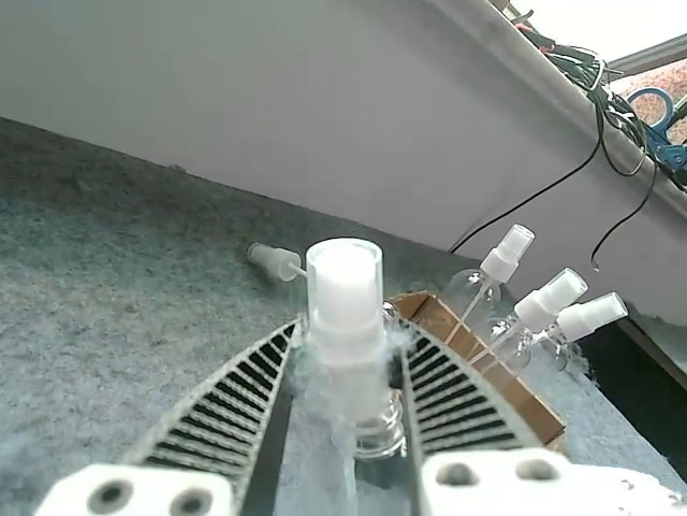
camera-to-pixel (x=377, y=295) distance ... 0.11m
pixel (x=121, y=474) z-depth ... 0.07m
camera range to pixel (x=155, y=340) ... 0.27m
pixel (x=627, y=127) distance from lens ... 0.83m
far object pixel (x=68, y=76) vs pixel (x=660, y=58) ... pixel (x=660, y=58)
